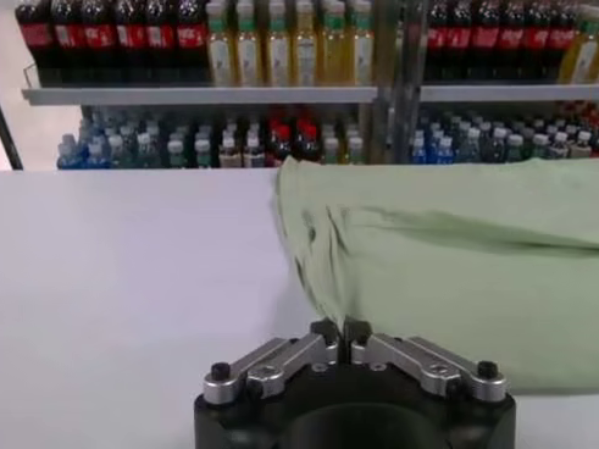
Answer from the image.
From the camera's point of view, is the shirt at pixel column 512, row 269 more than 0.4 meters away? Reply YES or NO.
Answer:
NO
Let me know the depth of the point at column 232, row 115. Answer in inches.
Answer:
51.0 inches
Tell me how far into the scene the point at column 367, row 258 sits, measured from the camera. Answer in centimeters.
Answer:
29.3 centimeters
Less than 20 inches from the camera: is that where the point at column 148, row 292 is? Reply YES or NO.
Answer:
YES
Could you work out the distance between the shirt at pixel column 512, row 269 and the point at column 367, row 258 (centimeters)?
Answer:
10.4 centimeters
